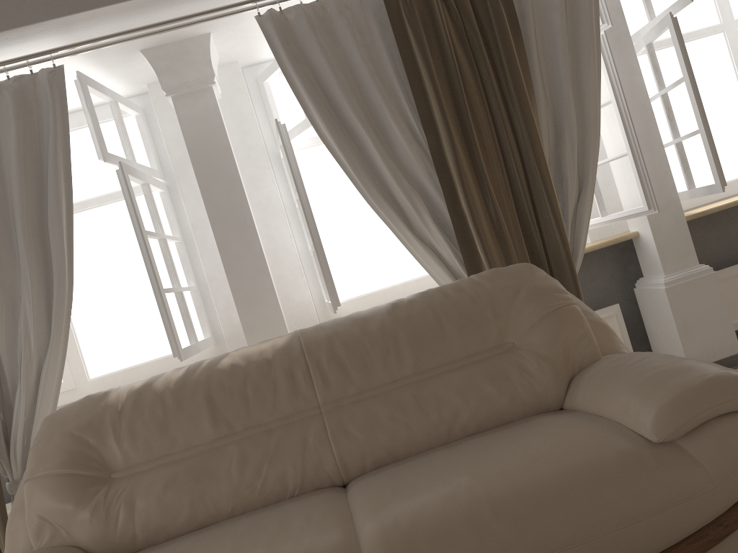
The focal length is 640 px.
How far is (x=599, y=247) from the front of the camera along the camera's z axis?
11.1ft

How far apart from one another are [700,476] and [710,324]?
210 cm

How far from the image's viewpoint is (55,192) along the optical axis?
2596 mm

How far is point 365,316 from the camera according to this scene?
2137 millimetres

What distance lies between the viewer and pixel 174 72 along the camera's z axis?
9.85ft

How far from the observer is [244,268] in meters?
3.05

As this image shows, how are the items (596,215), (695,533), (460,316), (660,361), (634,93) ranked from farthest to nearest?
(596,215) → (634,93) → (460,316) → (660,361) → (695,533)

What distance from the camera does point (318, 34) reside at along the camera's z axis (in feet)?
8.98

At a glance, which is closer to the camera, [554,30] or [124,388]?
[124,388]

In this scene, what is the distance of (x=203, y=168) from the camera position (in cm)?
303

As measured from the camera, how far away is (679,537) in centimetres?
142

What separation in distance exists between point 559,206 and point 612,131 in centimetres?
89

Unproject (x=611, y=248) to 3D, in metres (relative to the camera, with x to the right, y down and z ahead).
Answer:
(1.38, -0.16, 3.64)

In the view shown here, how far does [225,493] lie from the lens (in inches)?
71.3

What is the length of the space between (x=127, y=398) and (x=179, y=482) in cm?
36

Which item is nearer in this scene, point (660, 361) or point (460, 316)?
point (660, 361)

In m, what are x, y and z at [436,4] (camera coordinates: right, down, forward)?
(0.29, -1.16, 2.71)

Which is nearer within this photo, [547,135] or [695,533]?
[695,533]

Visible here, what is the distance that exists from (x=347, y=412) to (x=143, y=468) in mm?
618

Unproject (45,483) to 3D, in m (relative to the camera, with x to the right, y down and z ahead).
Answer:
(-0.92, 0.59, 1.82)

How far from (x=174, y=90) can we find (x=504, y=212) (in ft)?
5.37

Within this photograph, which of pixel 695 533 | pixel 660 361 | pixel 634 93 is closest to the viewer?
pixel 695 533

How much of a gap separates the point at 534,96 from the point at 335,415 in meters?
1.71
